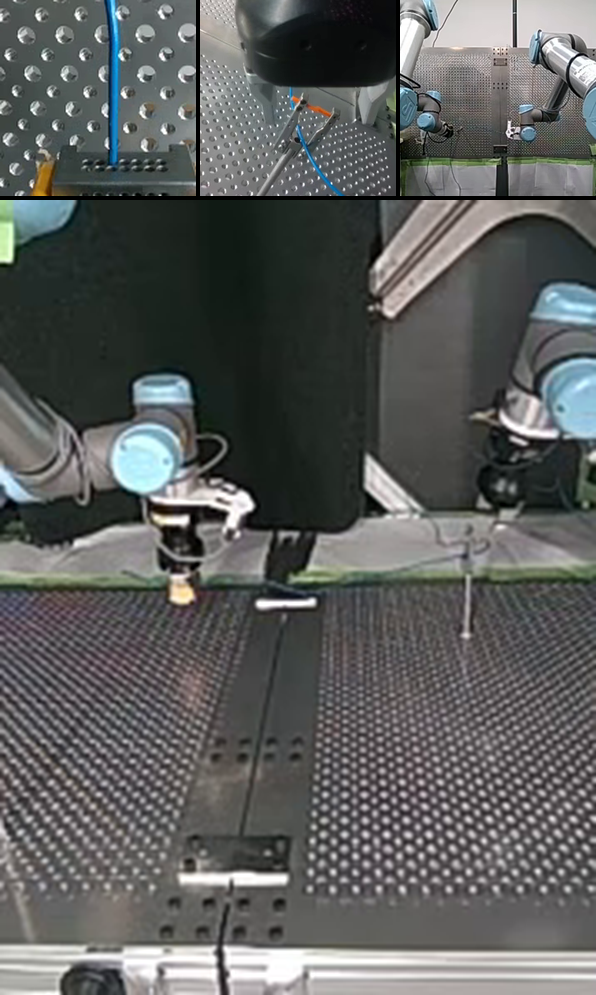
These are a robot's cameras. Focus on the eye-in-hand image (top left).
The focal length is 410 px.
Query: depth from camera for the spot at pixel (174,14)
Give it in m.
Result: The distance between the lens and the spot at pixel (174,14) is 0.188 m.
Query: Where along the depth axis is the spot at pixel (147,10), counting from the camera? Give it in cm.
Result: The camera is separated from the spot at pixel (147,10) by 19.1 cm.
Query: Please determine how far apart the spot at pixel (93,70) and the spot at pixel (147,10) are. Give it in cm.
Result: The segment joining the spot at pixel (93,70) and the spot at pixel (147,10) has a length of 4.1 cm.
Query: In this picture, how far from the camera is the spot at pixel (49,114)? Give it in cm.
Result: Along the camera's viewing axis, the spot at pixel (49,114) is 22.6 cm out.
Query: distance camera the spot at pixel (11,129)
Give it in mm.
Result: The spot at pixel (11,129) appears at a camera distance of 235 mm.
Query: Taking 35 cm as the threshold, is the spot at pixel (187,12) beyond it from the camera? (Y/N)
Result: N
